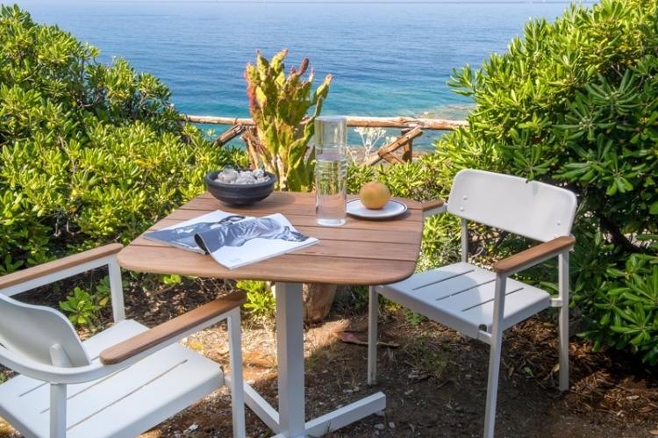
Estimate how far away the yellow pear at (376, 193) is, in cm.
210.7
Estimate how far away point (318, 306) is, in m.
3.086
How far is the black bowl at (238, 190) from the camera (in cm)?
212.9
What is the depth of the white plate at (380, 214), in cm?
211.9
